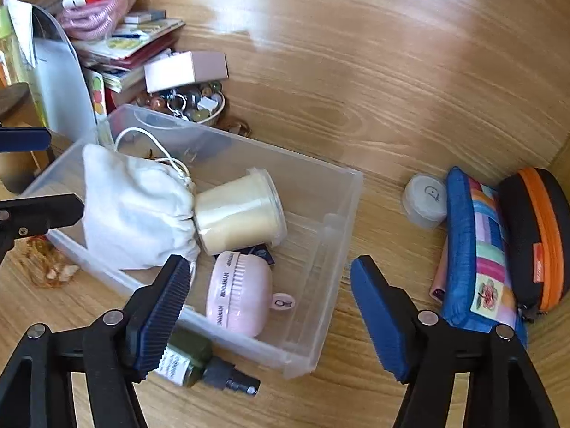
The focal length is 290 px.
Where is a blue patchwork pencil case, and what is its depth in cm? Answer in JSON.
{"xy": [480, 252], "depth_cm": 20.0}
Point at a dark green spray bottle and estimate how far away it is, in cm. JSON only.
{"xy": [204, 367], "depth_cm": 15.9}
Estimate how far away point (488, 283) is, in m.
0.18
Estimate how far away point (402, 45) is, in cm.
23.7
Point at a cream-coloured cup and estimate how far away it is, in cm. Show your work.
Position in the image: (240, 215)
Edge pixels: (196, 225), (281, 203)
Apparent span = sqrt((281 - 196)^2 + (225 - 203)^2) = 88 px
Actual span ≈ 6.6 cm
Depth = focal length * actual span / apparent span = 290 * 6.6 / 88 = 21.8 cm
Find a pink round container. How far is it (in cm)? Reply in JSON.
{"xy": [238, 293], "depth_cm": 16.4}
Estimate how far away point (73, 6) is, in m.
0.24
